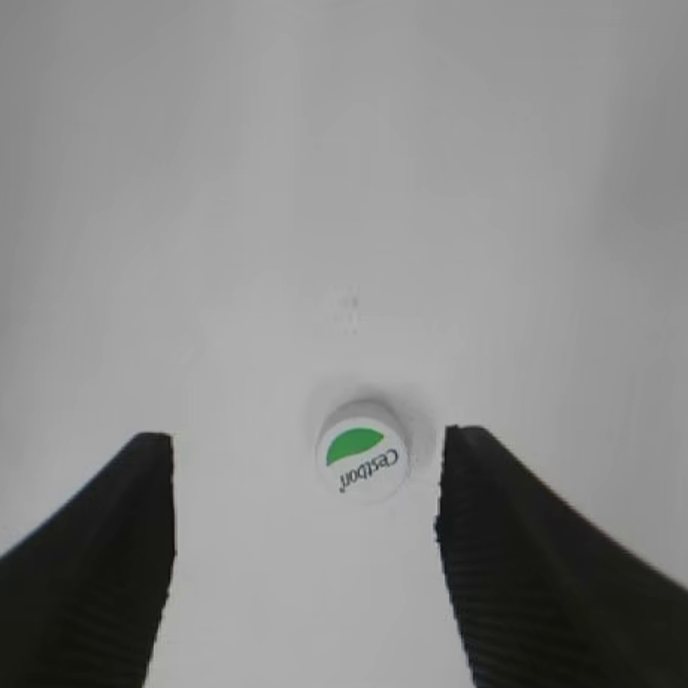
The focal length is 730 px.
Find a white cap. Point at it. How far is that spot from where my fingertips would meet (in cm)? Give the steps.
Where the fingertips would meet: at (308, 484), depth: about 12.1 cm
White cap: at (363, 466), depth: about 24.1 cm
Ahead = object depth - fingertip depth = 24.1 - 12.1 = 12.0 cm
Right of the fingertips: about 1.7 cm
Down from the fingertips: about 1.9 cm
Distance = sqrt(ahead^2 + right^2 + down^2) = sqrt(12.0^2 + 1.7^2 + 1.9^2) = 12.3 cm
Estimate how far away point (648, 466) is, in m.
0.241
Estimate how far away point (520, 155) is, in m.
0.226
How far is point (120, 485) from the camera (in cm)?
9.7
